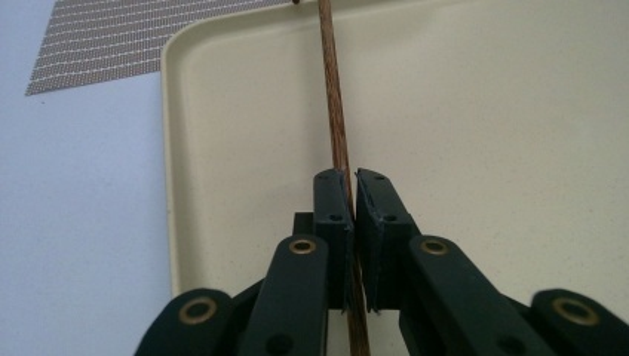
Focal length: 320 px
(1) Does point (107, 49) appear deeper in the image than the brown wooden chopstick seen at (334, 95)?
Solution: yes
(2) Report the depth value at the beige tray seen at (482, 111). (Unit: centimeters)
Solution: The camera is separated from the beige tray seen at (482, 111) by 16.7 centimeters.
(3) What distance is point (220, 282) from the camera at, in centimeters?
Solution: From the lens, point (220, 282) is about 11.8 centimeters away.
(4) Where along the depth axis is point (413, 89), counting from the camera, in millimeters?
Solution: In camera coordinates, point (413, 89) has a depth of 177 millimeters.
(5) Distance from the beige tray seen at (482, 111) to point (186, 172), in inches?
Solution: The 3D distance between point (186, 172) and the beige tray seen at (482, 111) comes to 5.9 inches.
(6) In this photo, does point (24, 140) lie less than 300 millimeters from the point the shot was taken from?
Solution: yes
